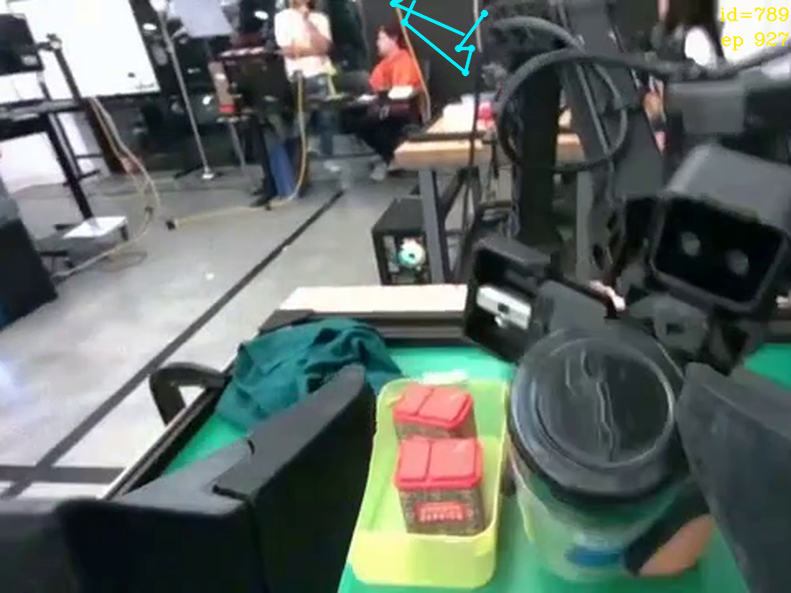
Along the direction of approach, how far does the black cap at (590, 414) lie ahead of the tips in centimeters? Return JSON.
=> {"estimate_cm": 1.1}
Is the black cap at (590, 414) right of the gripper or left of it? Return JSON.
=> {"estimate": "right"}
